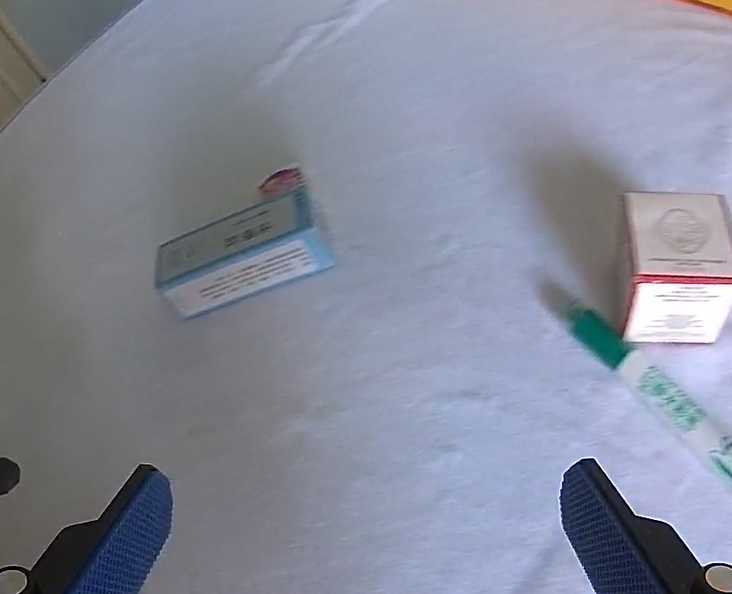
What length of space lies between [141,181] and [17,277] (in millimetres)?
117

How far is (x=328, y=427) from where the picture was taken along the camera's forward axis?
20.6 cm

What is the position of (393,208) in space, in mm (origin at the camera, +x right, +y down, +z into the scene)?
(13, -42, 256)

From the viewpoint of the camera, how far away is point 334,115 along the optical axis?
311 mm

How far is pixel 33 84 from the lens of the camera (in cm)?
173.9

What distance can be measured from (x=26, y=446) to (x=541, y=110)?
1.096 feet

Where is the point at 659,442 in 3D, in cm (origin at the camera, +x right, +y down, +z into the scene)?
(10.4, 5.0, 16.6)

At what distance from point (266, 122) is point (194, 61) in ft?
0.493

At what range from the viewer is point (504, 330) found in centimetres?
20.7

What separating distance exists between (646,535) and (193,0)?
2.017ft

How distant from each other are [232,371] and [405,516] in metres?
0.101

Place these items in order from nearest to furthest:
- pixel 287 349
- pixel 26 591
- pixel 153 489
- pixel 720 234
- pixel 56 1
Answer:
1. pixel 26 591
2. pixel 153 489
3. pixel 720 234
4. pixel 287 349
5. pixel 56 1

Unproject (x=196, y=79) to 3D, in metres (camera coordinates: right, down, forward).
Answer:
(-0.134, -0.174, 0.392)

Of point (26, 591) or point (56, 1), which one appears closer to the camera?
point (26, 591)

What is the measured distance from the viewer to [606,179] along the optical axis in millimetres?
232

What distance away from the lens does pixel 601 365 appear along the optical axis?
0.614 feet

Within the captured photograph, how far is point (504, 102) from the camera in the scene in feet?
0.910

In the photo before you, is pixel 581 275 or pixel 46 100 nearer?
pixel 581 275

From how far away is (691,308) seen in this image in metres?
0.161

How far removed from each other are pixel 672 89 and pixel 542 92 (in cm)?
7.6

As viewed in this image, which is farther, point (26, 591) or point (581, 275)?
point (581, 275)

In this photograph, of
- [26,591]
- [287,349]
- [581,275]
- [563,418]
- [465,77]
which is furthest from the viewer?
[465,77]

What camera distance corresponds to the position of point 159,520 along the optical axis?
0.098 metres
